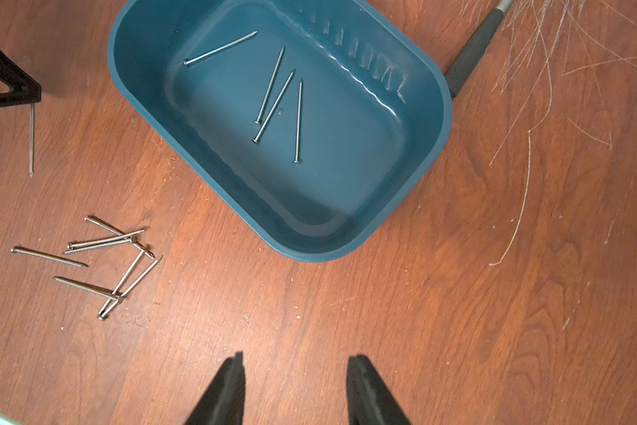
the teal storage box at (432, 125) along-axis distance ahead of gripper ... 15.4 centimetres
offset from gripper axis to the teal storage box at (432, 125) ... 9.1 centimetres to the right, 4.0 centimetres up
